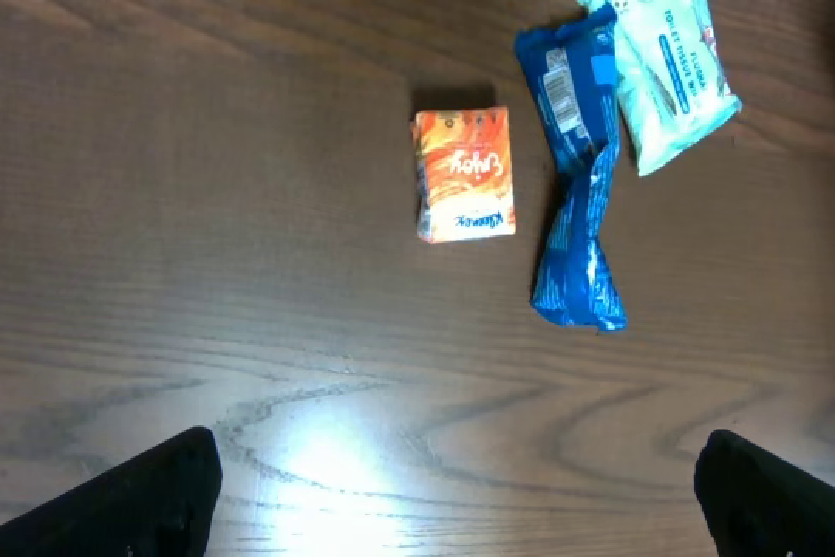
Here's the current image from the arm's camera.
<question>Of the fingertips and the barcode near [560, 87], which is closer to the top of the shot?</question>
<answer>the barcode near [560, 87]</answer>
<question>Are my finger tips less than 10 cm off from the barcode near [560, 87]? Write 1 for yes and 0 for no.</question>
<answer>0</answer>
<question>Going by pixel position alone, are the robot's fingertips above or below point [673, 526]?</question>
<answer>above</answer>
